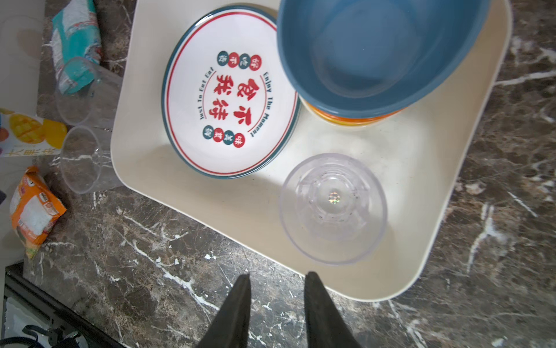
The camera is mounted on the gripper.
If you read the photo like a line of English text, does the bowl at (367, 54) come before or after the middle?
after
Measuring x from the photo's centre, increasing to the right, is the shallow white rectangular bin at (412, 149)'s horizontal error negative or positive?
positive
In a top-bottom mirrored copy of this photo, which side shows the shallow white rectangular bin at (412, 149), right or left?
right
